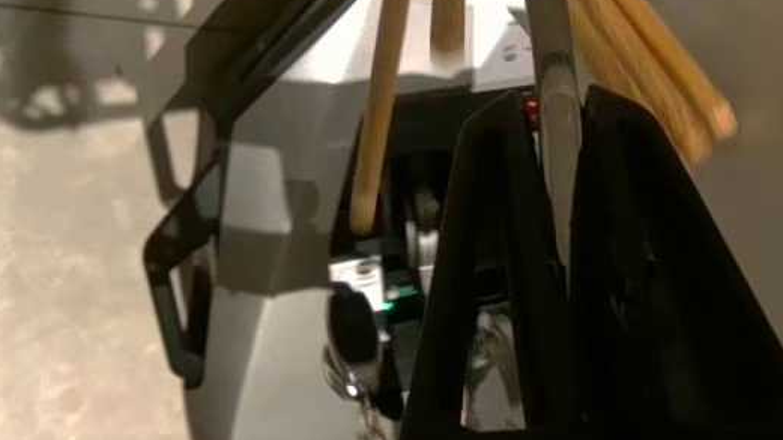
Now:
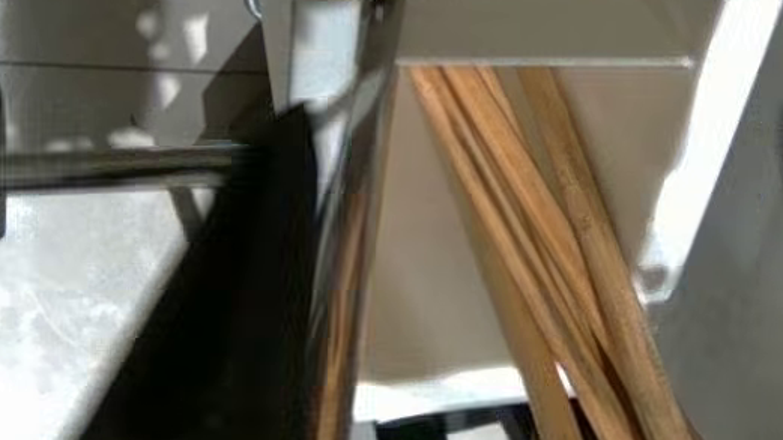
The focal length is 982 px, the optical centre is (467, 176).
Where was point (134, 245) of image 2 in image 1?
[109, 196]
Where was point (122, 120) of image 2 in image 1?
[109, 68]
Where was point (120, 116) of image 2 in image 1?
[108, 64]
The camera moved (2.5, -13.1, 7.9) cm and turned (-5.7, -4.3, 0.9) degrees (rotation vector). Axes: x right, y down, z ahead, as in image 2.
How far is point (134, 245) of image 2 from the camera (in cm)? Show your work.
In image 1: (109, 196)
Lens distortion: small
Corrected for the turn = (109, 196) rotated by (5.7, 4.3, -0.9) degrees = (189, 104)
Parallax in y = 104 - 245 = -141 px
Pixels from centre = 104 - 176 = -72 px
Depth = (focal length * move down - pixels from centre * move ahead) / parallax = (982 * (-13.1) - (-72) * 7.9) / (-141) = (-12864.2 - (-568.8)) / (-141) = -12295.4 / (-141) = 87.2 cm
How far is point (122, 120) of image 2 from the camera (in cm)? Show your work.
In image 1: (109, 68)
Lens distortion: small
Corrected for the turn = (109, 68) rotated by (5.7, 4.3, -0.9) degrees = (183, -23)
Parallax in y = -23 - 120 = -143 px
Pixels from centre = -23 - 176 = -199 px
Depth = (focal length * move down - pixels from centre * move ahead) / parallax = (982 * (-13.1) - (-199) * 7.9) / (-143) = (-12864.2 - (-1572.1)) / (-143) = -11292.1 / (-143) = 79.0 cm
